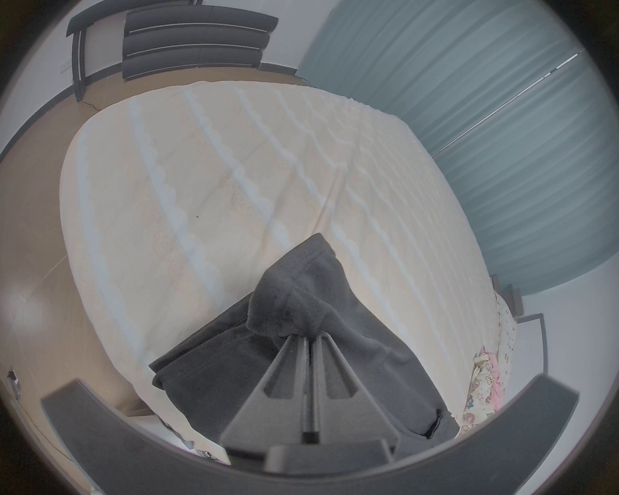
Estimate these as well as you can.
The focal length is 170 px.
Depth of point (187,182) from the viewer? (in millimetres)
Depth: 129 millimetres.
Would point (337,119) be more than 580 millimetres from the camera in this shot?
no
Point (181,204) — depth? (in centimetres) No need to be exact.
Roughly 12 centimetres.
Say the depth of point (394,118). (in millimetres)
728 millimetres.
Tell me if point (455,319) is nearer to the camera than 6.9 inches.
no
